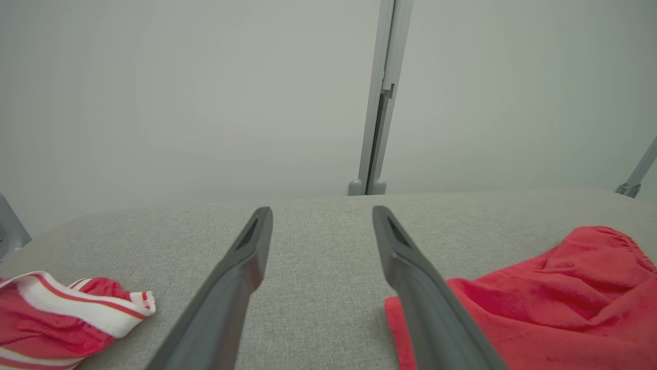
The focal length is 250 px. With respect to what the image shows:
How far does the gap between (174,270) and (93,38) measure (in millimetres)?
560

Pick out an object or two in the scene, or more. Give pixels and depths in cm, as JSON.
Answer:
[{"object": "shorts", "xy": [554, 298], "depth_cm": 18.1}, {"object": "jersey", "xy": [67, 319], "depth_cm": 15.7}]

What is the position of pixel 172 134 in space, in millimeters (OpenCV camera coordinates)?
(-383, -152, 603)

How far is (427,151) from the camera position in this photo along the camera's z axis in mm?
737

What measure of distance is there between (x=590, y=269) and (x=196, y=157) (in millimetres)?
735

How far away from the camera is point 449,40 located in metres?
0.591

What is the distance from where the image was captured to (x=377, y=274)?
257mm

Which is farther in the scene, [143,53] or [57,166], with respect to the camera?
[57,166]

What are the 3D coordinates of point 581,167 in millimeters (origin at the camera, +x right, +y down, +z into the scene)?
(880, -105, 849)

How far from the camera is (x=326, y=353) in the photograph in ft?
0.614

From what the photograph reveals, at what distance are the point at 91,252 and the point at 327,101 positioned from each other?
531 millimetres

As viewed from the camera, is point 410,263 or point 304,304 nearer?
point 410,263

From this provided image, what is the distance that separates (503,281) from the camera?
189mm

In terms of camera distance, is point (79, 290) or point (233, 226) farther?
point (233, 226)

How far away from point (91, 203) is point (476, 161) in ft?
3.654

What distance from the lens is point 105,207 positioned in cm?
66.7

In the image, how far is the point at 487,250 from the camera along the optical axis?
29.6 cm

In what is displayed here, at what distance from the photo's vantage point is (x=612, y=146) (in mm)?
820
